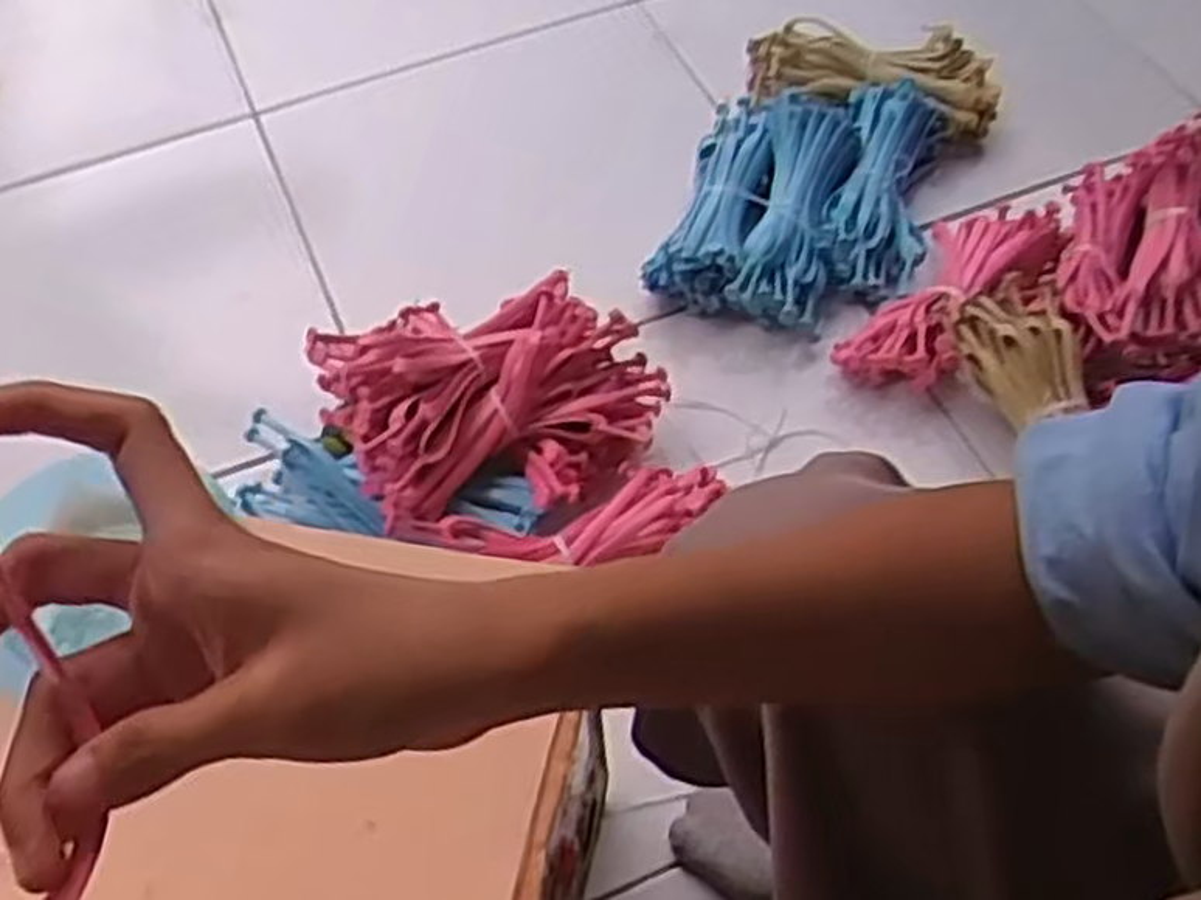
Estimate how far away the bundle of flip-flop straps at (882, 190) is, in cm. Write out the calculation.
Edge pixels: (900, 82), (866, 302)
Actual size ≈ 18.6 cm
Size in pixels = √((900 - 866)² + (302 - 82)²) = 223 px
Focal length ≈ 1220 px
Distance = focal length · actual size / size in pixels = 1220 · 18.6 / 223 = 101.8 cm
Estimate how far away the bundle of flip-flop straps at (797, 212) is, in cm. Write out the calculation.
Edge pixels: (818, 97), (769, 324)
Actual size ≈ 18.8 cm
Size in pixels = √((818 - 769)² + (324 - 97)²) = 232 px
Distance = focal length · actual size / size in pixels = 1220 · 18.8 / 232 = 98.9 cm
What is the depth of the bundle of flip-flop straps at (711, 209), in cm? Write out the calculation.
Edge pixels: (755, 105), (676, 302)
Actual size ≈ 17.6 cm
Size in pixels = √((755 - 676)² + (302 - 105)²) = 212 px
Distance = focal length · actual size / size in pixels = 1220 · 17.6 / 212 = 101.3 cm
